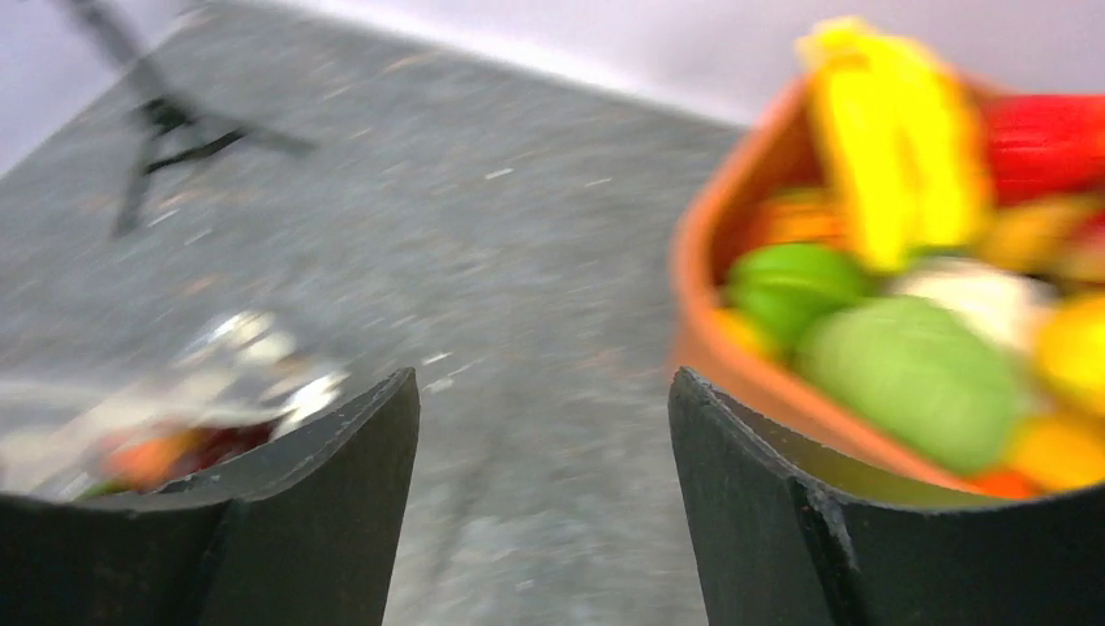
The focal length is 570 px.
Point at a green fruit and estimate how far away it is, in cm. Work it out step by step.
Pixel: (795, 281)
Opposite edges: (747, 316), (840, 251)
Size in pixels = √((840 − 747)² + (316 − 251)²) = 113 px
Physical size ≈ 6.7 cm
Depth = focal length × physical size / size in pixels = 570 × 6.7 / 113 = 33.8 cm
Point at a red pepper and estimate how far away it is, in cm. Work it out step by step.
Pixel: (1045, 129)
Opposite edges: (1044, 96), (1048, 194)
Size in pixels = √((1048 − 1044)² + (194 − 96)²) = 98 px
Physical size ≈ 4.8 cm
Depth = focal length × physical size / size in pixels = 570 × 4.8 / 98 = 27.9 cm
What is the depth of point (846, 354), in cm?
26.6
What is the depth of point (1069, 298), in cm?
30.9
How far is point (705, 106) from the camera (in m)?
0.596
